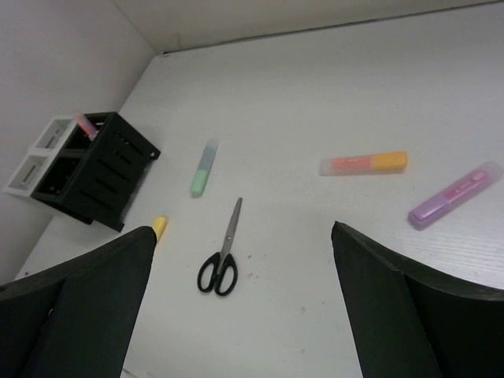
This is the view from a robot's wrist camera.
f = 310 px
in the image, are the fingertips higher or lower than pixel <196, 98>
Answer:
lower
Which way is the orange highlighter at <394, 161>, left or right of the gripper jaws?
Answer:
right
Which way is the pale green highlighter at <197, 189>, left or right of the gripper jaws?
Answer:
left
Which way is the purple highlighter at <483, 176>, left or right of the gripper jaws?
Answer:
right
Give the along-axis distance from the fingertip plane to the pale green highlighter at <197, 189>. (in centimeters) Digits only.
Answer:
26.9
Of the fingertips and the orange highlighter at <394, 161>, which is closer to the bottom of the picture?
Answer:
the fingertips
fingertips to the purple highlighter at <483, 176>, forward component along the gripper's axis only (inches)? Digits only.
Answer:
6.3
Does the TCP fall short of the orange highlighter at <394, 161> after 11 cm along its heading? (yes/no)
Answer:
yes
